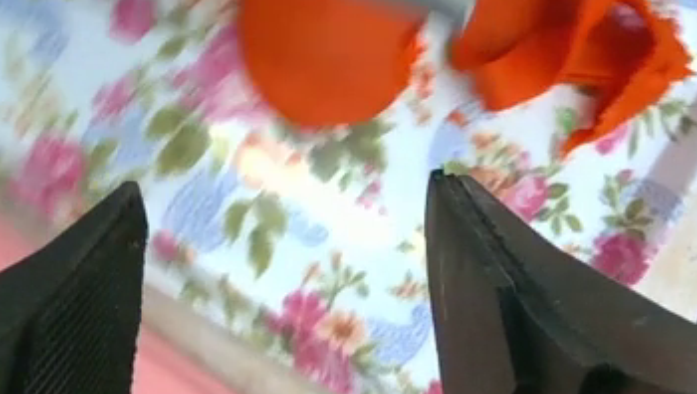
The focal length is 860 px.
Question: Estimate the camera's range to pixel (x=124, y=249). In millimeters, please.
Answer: About 124mm

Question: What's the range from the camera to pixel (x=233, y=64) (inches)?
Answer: About 11.0in

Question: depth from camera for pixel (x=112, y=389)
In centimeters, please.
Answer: About 12.1cm

